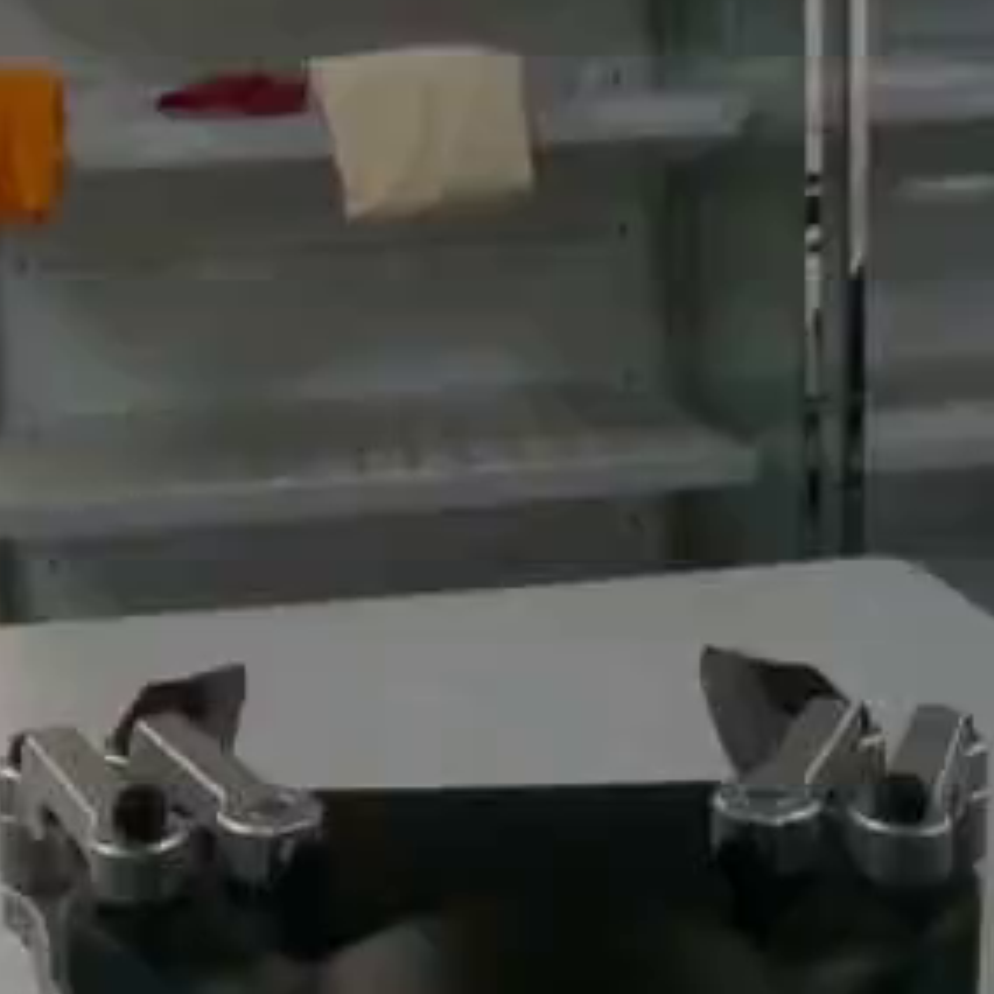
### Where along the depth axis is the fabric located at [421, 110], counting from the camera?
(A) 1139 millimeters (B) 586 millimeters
(A) 1139 millimeters

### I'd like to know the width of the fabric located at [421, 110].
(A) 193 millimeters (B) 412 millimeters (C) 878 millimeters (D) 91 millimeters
(A) 193 millimeters

